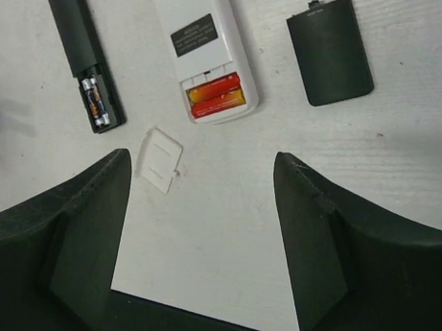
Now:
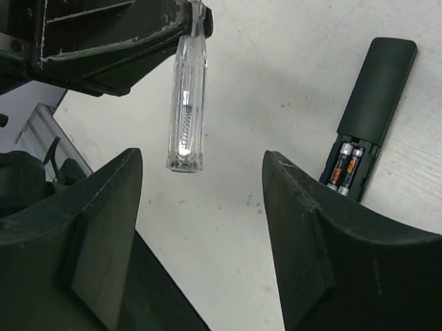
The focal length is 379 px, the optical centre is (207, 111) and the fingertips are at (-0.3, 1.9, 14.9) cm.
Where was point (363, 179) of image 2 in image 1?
[109, 97]
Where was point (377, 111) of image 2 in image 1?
[87, 37]
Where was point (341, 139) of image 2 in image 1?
[79, 80]
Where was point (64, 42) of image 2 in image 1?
out of view
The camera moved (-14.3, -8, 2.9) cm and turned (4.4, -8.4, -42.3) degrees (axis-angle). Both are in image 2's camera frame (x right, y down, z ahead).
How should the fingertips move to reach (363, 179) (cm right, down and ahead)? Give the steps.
Same point in image 1: (109, 97)
Lens distortion: small
Corrected for the turn = (109, 97) rotated by (-4.4, 8.4, 42.3) degrees = (186, 82)
Shift in x = 186 − 363 = -177 px
Pixels from centre = 186 − 207 = -21 px
Depth = (focal length × move right − pixels from centre × move ahead) / shift = (379 × (-14.3) − (-21) × 2.9) / (-177) = (-5419.7 − (-60.9)) / (-177) = -5358.8 / (-177) = 30.3 cm
Right of the camera = (x − centre x) × depth / focal length = (363 − 207) × 30.3 / 379 = 12.5 cm
Down from the camera = (y − centre y) × depth / focal length = (179 − 111) × 30.3 / 379 = 5.4 cm
Offset = (right, down, depth) − fingertips = (12.5, 5.4, 30.3) − (-0.3, 1.9, 14.9) = (12.8, 3.5, 15.4) cm
Would the fingertips close on that exact spot? no
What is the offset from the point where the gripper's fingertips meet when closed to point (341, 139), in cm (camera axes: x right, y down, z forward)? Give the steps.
Same point in image 1: (79, 80)
Lens distortion: small
Corrected for the turn = (79, 80) rotated by (-4.4, 8.4, 42.3) degrees = (176, 52)
Shift in x = 176 − 341 = -165 px
Pixels from centre = 176 − 207 = -31 px
Depth = (focal length × move right − pixels from centre × move ahead) / shift = (379 × (-14.3) − (-31) × 2.9) / (-165) = (-5419.7 − (-89.9)) / (-165) = -5329.8 / (-165) = 32.3 cm
Right of the camera = (x − centre x) × depth / focal length = (341 − 207) × 32.3 / 379 = 11.4 cm
Down from the camera = (y − centre y) × depth / focal length = (139 − 111) × 32.3 / 379 = 2.4 cm
Offset = (right, down, depth) − fingertips = (11.4, 2.4, 32.3) − (-0.3, 1.9, 14.9) = (11.7, 0.5, 17.4) cm
Would the fingertips close on that exact spot? no
